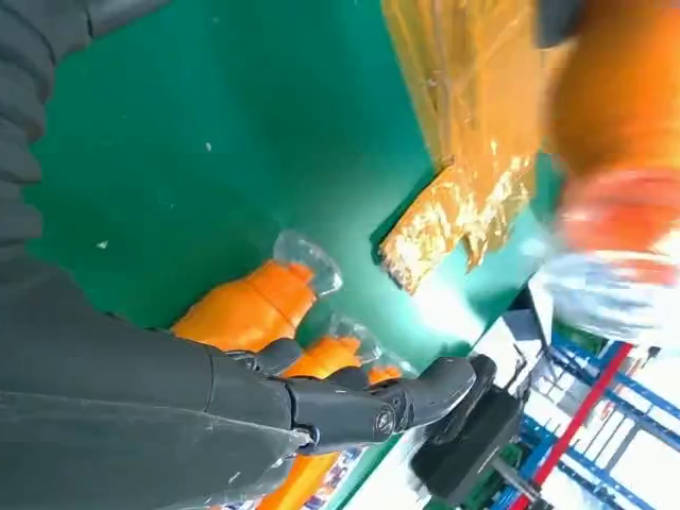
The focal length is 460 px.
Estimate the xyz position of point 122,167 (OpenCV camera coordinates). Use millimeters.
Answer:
(-122, -49, 262)

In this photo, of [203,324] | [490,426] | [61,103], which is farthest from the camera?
[490,426]

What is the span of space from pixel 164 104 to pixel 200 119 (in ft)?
0.078

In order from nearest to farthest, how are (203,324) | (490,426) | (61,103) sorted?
(61,103)
(203,324)
(490,426)

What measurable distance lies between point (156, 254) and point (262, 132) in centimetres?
10.7

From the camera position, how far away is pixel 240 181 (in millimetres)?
321

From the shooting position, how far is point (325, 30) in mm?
305

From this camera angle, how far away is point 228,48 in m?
0.269

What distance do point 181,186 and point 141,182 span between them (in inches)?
0.99

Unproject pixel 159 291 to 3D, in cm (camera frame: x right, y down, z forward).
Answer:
(-12.4, 2.5, 32.0)

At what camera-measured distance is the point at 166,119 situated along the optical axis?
0.871 feet

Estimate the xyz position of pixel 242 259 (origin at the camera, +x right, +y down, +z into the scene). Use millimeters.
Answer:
(-75, 4, 358)

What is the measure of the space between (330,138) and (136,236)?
0.158m

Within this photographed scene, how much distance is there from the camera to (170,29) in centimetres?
24.3

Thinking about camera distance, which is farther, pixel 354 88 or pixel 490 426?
pixel 490 426

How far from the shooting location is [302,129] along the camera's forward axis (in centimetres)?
33.3

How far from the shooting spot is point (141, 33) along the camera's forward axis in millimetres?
235

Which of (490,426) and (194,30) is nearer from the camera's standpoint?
(194,30)

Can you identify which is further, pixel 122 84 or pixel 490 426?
pixel 490 426

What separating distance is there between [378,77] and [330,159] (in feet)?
0.243

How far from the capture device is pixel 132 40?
0.768 ft

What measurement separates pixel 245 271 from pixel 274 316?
0.197 ft

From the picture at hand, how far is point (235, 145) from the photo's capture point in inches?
11.96
